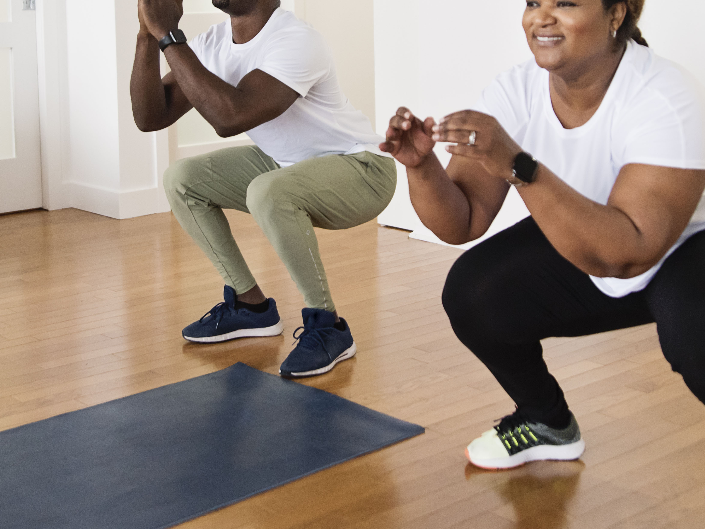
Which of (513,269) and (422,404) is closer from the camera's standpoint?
(513,269)

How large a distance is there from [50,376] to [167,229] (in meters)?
1.84

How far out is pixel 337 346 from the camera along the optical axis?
259 cm

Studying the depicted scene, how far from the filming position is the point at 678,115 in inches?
61.5

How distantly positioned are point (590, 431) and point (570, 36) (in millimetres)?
918

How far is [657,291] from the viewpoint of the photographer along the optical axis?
5.58ft

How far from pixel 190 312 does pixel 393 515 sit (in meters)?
1.42

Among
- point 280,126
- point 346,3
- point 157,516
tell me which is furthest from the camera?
point 346,3

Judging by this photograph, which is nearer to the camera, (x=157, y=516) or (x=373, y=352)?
(x=157, y=516)

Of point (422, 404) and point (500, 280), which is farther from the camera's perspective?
point (422, 404)

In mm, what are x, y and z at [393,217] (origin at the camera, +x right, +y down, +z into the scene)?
(167, -194, 4244)

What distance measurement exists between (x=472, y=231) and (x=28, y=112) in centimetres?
337

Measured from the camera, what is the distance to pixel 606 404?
235 cm

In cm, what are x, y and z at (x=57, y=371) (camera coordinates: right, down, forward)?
(-75, 27, 257)

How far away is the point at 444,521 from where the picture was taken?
5.86 feet

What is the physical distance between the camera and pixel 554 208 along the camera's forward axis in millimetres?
1512

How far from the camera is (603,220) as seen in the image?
4.97 feet

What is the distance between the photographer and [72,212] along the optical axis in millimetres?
4718

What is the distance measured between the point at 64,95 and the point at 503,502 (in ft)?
11.6

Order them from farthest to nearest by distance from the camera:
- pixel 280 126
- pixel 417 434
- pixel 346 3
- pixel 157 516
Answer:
1. pixel 346 3
2. pixel 280 126
3. pixel 417 434
4. pixel 157 516

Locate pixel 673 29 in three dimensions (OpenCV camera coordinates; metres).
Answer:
(0.96, -0.70, 3.12)

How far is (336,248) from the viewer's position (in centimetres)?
391

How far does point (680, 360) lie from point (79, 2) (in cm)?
369
